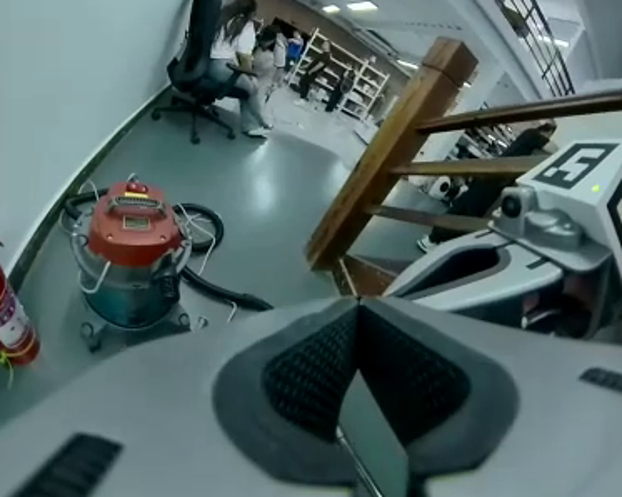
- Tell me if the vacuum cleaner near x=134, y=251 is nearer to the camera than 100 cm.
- yes
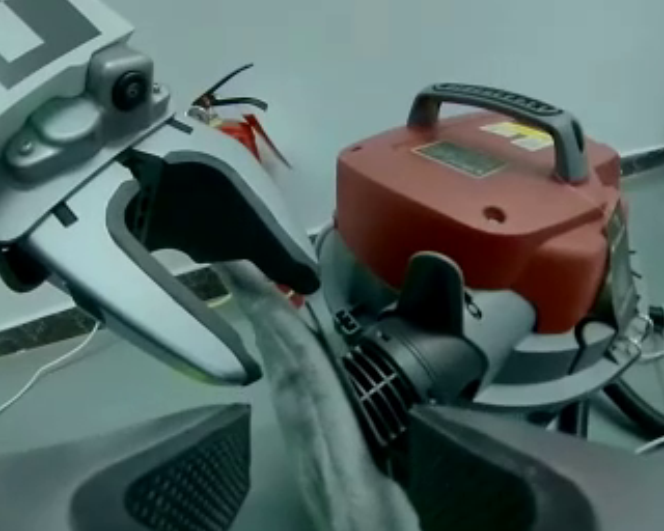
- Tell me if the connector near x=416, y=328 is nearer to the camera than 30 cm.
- yes
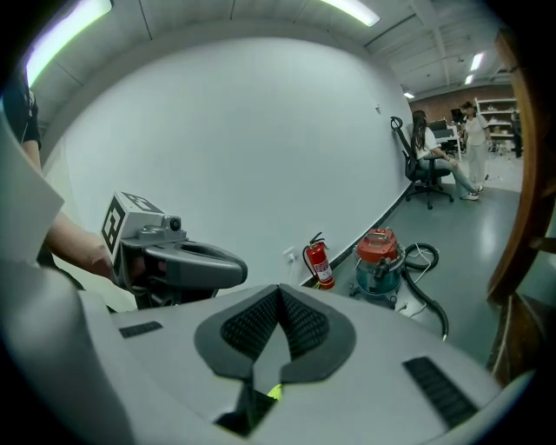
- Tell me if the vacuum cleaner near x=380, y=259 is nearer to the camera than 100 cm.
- yes
